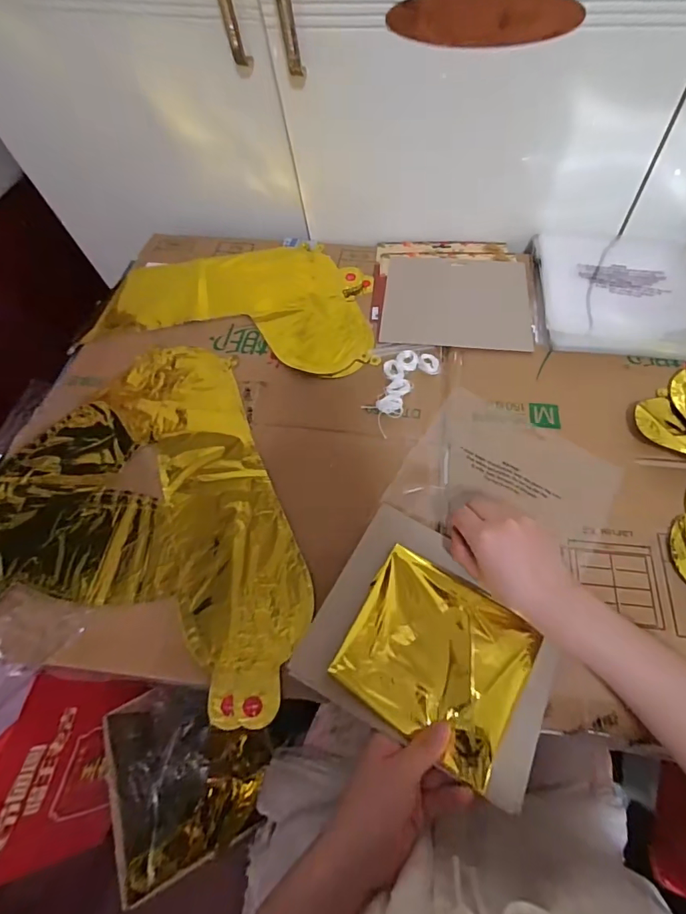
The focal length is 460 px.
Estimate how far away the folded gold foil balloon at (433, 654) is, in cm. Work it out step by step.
Endpoints: (351, 623), (513, 714)
True span: about 15.2 cm
Span in the image = sqrt((513 - 351)^2 + (714 - 623)^2) = 186 px
Depth = focal length * true span / span in the image = 460 * 15.2 / 186 = 37.6 cm
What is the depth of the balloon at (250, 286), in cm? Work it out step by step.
Endpoints: (112, 295), (375, 339)
True span: about 36.1 cm
Span in the image = sqrt((375 - 112)^2 + (339 - 295)^2) = 267 px
Depth = focal length * true span / span in the image = 460 * 36.1 / 267 = 62.2 cm
